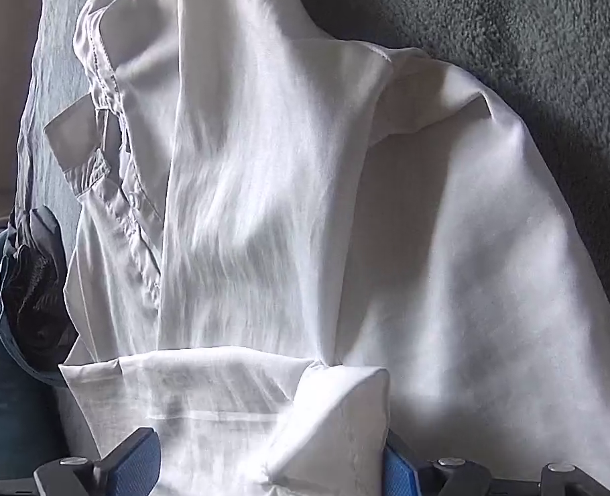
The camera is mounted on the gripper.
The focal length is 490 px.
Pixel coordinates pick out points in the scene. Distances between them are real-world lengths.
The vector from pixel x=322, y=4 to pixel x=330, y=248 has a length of 3.9 in.
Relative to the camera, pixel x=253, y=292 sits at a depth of 8.1 in.
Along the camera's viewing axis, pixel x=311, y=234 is 6.5 in out.
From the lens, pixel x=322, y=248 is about 6.4 in away.
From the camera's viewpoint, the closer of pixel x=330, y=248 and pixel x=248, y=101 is pixel x=330, y=248.
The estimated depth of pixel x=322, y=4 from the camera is 7.1 in.
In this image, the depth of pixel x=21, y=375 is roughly 31.0 in.
